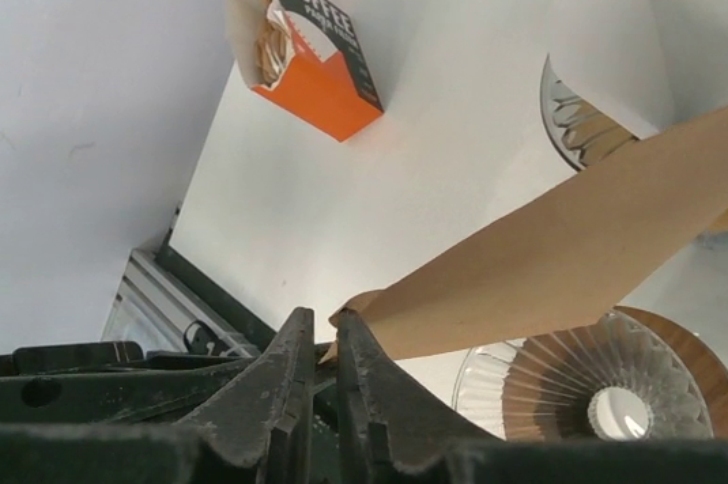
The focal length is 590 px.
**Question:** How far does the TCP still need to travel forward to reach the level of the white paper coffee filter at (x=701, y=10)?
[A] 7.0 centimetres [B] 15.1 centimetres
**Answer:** [B] 15.1 centimetres

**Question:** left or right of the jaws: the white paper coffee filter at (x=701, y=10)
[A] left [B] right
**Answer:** [B] right

